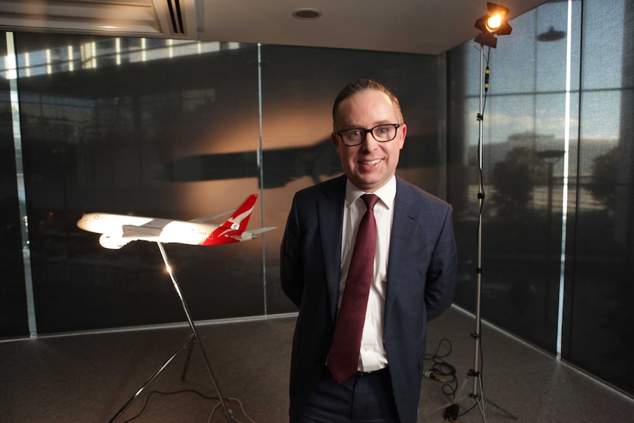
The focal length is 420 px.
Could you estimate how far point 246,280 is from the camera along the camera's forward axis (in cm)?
420

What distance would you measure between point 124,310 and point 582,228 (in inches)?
153

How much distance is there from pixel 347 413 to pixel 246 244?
9.93ft

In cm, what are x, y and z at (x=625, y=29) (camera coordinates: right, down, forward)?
(187, -110, 257)

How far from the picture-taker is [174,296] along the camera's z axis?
4.04m

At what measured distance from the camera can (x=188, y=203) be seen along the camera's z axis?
398 centimetres

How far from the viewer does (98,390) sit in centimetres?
290

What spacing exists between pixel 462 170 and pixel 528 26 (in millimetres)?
1453

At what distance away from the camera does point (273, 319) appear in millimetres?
4211

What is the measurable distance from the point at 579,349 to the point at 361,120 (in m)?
2.88

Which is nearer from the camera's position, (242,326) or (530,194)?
(530,194)

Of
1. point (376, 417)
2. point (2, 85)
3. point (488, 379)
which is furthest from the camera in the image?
point (2, 85)

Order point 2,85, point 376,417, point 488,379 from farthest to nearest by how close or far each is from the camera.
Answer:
1. point 2,85
2. point 488,379
3. point 376,417

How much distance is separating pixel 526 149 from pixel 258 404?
279cm

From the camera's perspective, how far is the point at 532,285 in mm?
3400

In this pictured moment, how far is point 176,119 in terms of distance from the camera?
3.92 metres

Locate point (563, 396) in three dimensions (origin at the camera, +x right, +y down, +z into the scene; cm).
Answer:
(159, 119, 273)

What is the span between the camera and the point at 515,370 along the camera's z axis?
3.08 metres

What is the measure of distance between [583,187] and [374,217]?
2.36m

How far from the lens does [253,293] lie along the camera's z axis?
13.8 feet

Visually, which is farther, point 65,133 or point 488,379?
point 65,133

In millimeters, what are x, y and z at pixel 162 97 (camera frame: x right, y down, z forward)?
(-1414, -1046, 3889)
